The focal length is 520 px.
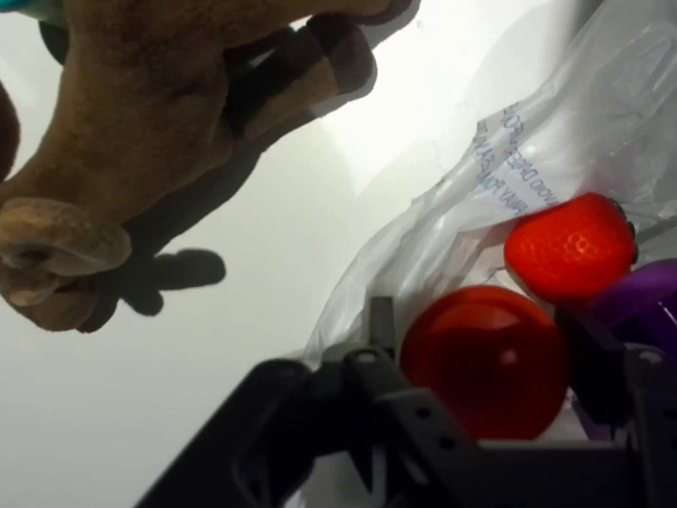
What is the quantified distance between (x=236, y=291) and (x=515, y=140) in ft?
0.484

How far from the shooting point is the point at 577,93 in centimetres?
17.2

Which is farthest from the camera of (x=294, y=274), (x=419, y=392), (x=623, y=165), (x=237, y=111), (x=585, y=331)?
(x=294, y=274)

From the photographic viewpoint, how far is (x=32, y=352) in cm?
28.1

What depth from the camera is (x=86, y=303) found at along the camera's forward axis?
24.3cm

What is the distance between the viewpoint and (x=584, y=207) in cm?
18.1

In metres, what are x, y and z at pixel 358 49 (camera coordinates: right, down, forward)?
(0.008, -0.083, 0.212)

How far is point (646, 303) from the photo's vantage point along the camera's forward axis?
159 millimetres

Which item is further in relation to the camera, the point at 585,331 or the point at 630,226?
the point at 630,226

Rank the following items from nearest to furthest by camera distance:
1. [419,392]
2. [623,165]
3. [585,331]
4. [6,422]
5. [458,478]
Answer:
1. [458,478]
2. [419,392]
3. [585,331]
4. [623,165]
5. [6,422]

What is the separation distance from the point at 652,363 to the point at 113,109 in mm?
176

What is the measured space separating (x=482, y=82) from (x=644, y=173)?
0.251 feet

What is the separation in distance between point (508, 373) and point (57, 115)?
0.181m

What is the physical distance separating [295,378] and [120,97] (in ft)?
0.377

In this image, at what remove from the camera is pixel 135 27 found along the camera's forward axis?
155mm

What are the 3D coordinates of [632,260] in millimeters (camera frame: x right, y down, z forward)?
(111, 3, 188)

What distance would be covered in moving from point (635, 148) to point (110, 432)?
280 millimetres

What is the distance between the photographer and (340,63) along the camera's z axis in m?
0.209

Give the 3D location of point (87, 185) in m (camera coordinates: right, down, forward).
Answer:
(-0.092, -0.025, 0.200)

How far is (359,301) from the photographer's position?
7.59 inches

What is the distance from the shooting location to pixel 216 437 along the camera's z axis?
0.097 meters

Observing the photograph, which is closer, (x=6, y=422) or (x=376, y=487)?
(x=376, y=487)

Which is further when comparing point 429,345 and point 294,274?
point 294,274
